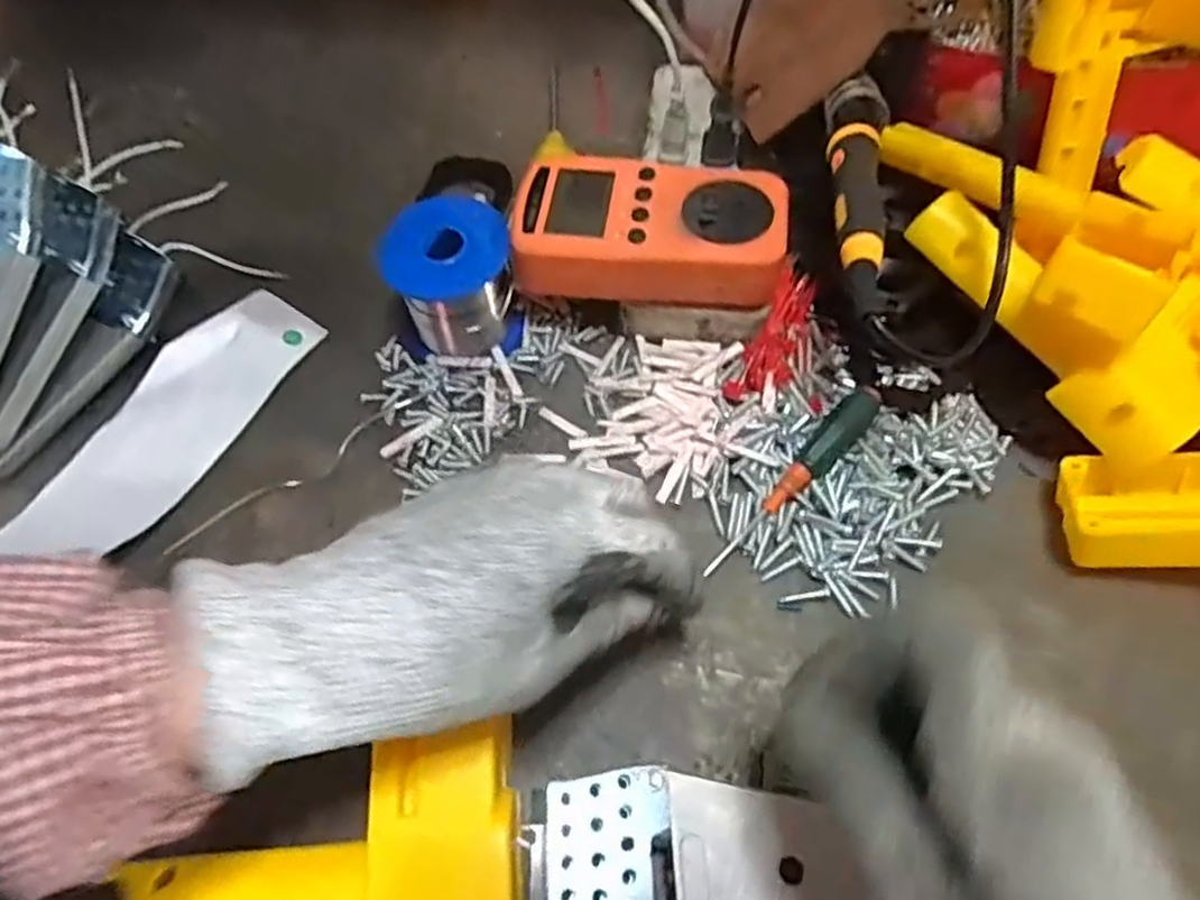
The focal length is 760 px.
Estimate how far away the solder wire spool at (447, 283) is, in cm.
39.1
